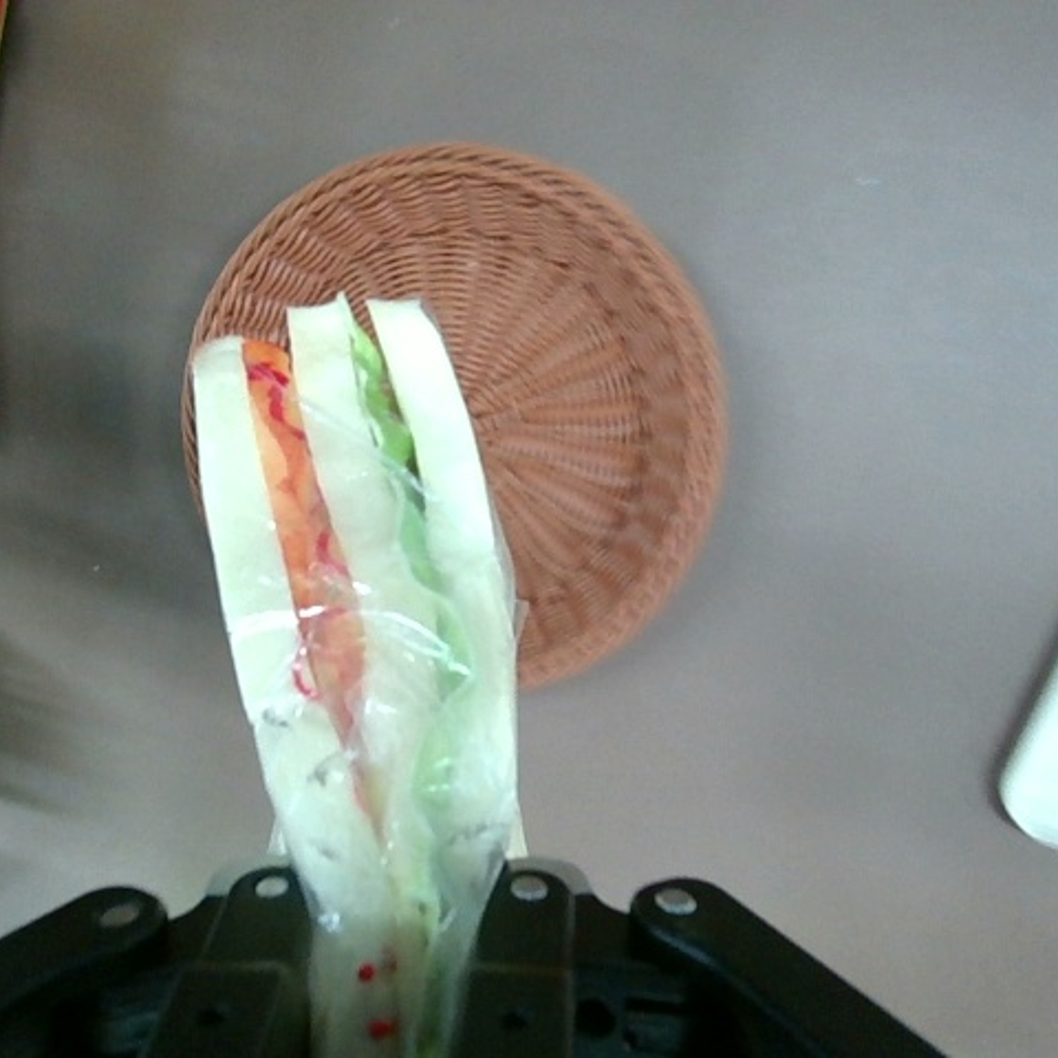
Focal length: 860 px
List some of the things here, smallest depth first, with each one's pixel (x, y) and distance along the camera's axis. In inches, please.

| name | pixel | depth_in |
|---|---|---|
| wrapped food packet | [369, 602] | 4.8 |
| brown wicker basket | [585, 355] | 18.5 |

